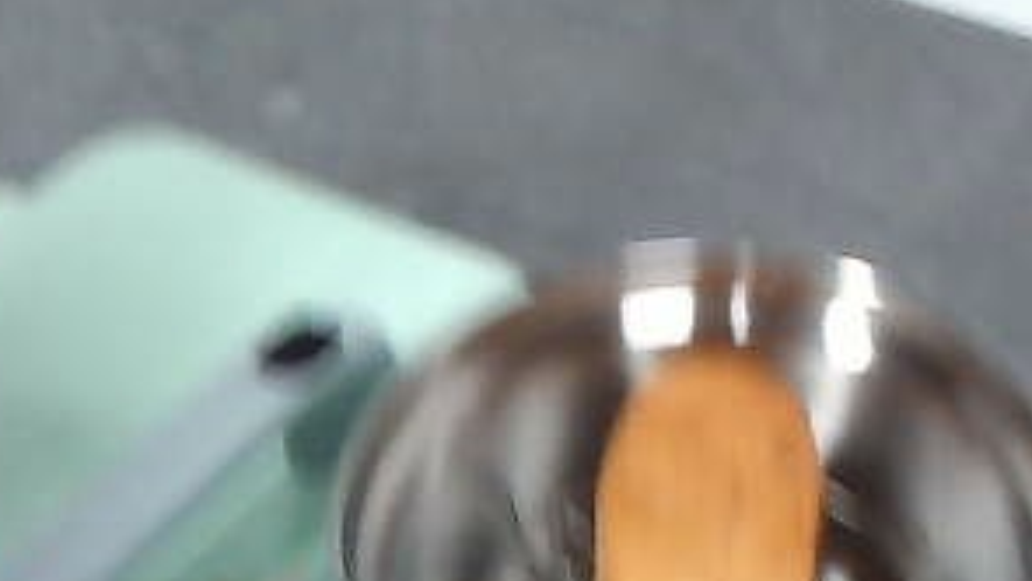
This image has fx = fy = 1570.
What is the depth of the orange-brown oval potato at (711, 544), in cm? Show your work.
Actual size ≈ 4.6 cm
Opposite edges: (596, 544), (816, 544)
Size in pixels = 816 − 596 = 220 px
Distance from the camera = focal length × actual size / size in pixels = 1570 × 4.6 / 220 = 32.8 cm
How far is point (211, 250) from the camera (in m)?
0.452
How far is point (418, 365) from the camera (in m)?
0.338
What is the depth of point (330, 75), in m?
0.666
